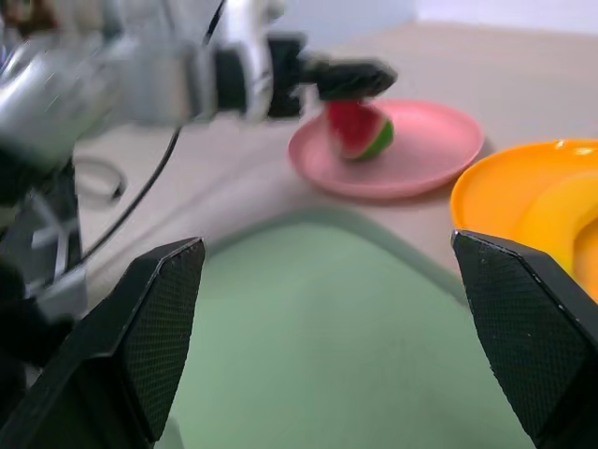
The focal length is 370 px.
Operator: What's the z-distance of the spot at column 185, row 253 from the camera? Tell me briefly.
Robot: Approximately 8.6 cm.
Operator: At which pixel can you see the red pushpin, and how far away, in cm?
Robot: I don't see the red pushpin anywhere in the frame.
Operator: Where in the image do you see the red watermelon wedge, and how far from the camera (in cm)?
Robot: column 358, row 127, 34.8 cm
